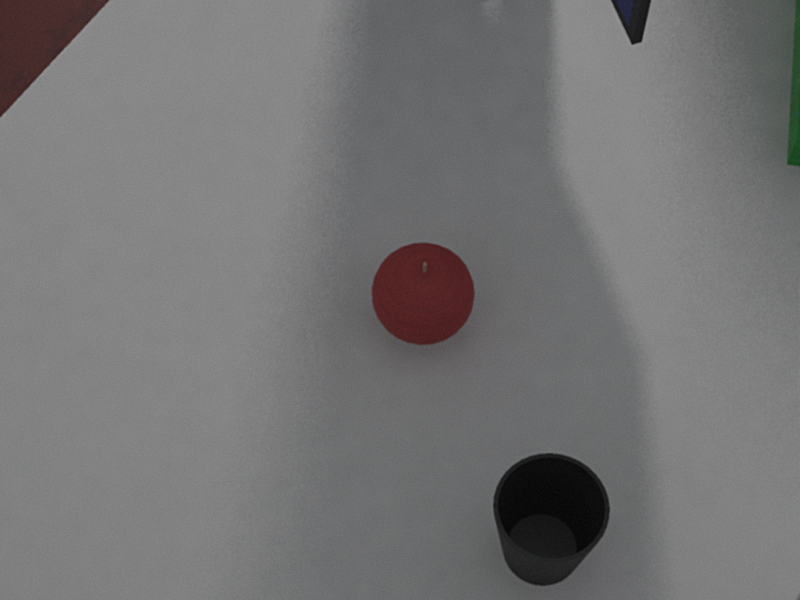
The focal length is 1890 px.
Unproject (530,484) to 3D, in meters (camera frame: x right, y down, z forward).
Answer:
(0.088, 0.124, 1.273)

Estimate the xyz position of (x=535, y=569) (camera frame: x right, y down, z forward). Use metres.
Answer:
(0.089, 0.177, 1.242)

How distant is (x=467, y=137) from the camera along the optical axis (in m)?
1.457

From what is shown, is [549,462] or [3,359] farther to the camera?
[3,359]

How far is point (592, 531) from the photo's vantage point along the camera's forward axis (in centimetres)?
125.8

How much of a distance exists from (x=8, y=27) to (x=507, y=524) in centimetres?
137.5

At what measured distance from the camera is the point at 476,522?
4.297 feet

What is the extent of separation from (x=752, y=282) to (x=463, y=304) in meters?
0.229

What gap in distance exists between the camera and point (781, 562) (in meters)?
1.300

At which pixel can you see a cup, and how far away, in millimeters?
(549,516), 1308 millimeters

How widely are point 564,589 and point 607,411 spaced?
0.453 feet

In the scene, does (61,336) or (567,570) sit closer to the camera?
(567,570)

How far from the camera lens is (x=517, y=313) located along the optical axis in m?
1.386

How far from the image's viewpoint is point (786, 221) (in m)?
1.427

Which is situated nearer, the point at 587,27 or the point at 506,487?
the point at 506,487

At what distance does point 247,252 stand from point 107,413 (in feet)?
0.533

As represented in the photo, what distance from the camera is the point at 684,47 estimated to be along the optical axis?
149.9 centimetres

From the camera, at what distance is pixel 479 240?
141.4cm
